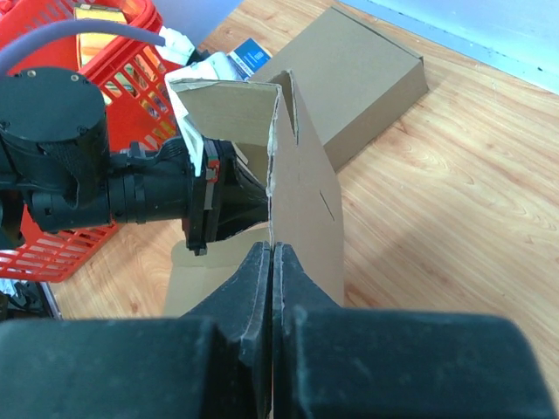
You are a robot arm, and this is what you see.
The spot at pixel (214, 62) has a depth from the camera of 0.235 m.
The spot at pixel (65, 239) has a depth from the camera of 0.560 m.
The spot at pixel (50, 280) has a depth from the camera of 0.601 m.
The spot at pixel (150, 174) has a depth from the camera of 0.278 m.
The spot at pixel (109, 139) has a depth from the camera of 0.491 m.
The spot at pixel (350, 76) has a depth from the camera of 0.498 m.
